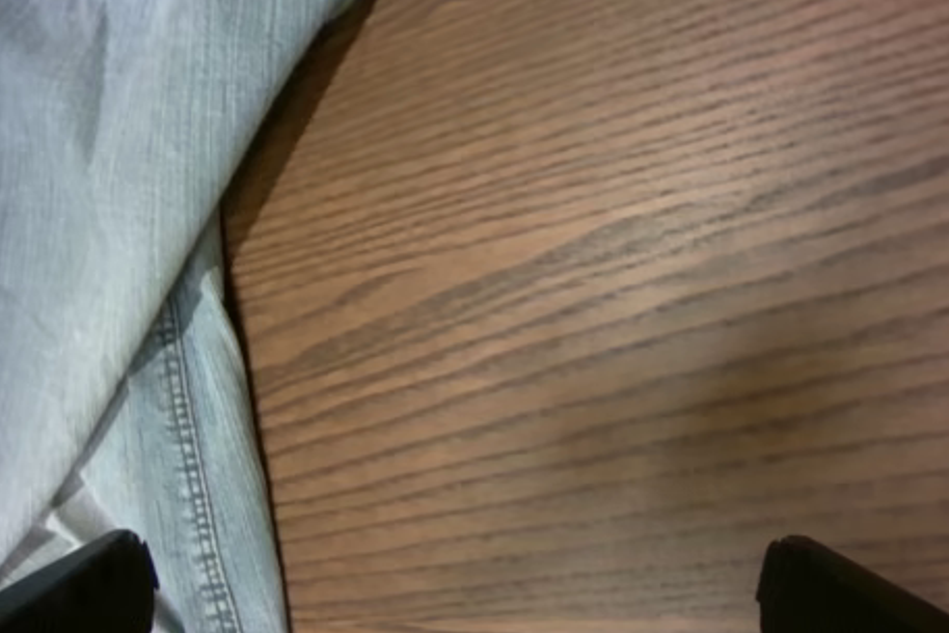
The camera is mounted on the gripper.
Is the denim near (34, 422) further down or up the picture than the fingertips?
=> up
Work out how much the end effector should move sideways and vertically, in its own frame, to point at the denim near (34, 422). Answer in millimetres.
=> 174 millimetres to the left / 81 millimetres down
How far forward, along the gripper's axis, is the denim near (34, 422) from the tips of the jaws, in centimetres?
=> about 16 centimetres
